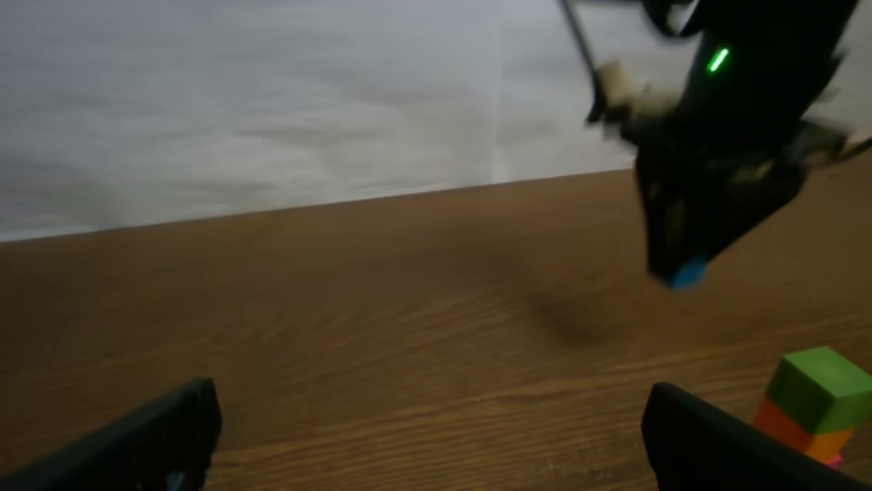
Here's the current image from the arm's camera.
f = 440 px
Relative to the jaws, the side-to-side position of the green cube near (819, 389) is 18 cm right.
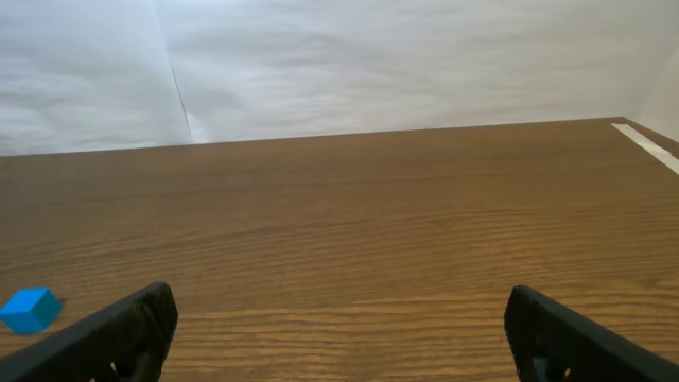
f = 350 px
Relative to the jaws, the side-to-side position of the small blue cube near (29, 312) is 26 cm left.
